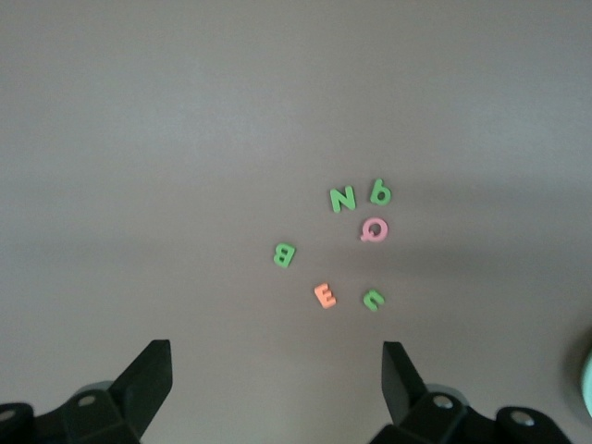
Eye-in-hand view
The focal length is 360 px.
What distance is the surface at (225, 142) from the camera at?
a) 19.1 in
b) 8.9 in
a)
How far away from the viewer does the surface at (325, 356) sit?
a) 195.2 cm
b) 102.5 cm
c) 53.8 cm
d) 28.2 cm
c)
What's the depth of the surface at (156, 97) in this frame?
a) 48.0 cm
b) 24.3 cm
a)
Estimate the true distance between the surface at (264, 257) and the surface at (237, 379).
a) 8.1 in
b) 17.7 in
a)
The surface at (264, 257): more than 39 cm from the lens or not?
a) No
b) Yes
b)
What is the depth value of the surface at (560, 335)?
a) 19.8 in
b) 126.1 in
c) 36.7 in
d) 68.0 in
a)
